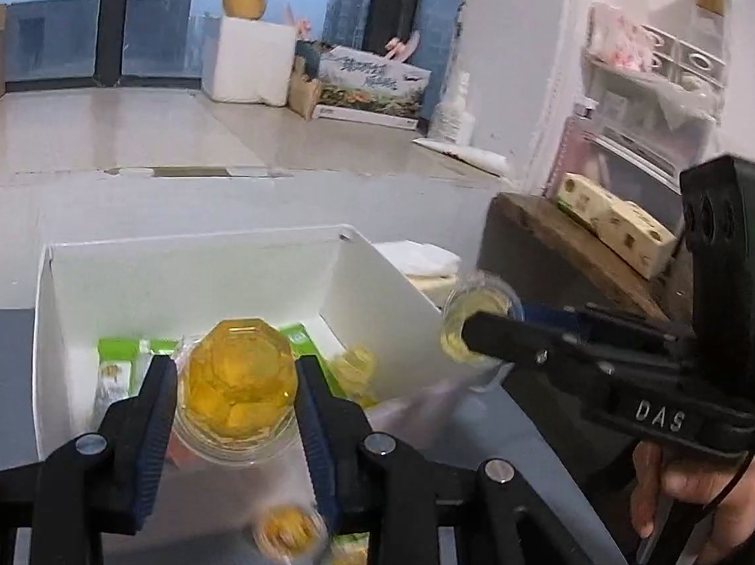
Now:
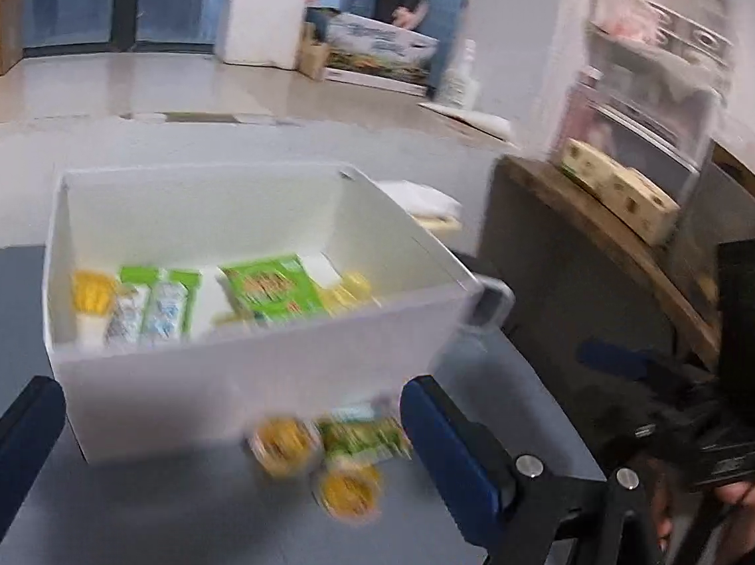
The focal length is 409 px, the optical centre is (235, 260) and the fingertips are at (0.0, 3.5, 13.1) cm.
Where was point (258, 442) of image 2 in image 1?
[263, 535]
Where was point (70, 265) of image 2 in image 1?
[57, 340]
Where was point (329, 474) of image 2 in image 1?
[333, 560]
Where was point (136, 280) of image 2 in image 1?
[122, 357]
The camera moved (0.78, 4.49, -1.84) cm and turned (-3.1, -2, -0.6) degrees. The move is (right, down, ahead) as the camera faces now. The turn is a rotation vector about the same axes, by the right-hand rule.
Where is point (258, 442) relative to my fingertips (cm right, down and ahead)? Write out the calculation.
Match in image 1: (263, 535)
Lens distortion: too large to triangulate
Depth ≈ 24.4 cm
Right of the camera ≈ 1.5 cm
Down from the camera ≈ 11.6 cm
From the fingertips = (right, down, depth) - fingertips = (1.5, 11.6, 24.4) - (0.0, 3.5, 13.1) = (1.5, 8.1, 11.3) cm
If I closed now, would that point be between the fingertips? no
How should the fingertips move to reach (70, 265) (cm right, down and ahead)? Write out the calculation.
Match in image 1: (57, 340)
Lens distortion: too large to triangulate
Depth ≈ 33.1 cm
Right of the camera ≈ -14.2 cm
Down from the camera ≈ 0.4 cm
From the fingertips = (right, down, depth) - fingertips = (-14.2, 0.4, 33.1) - (0.0, 3.5, 13.1) = (-14.2, -3.1, 20.0) cm
If I closed now, would that point be between the fingertips? no
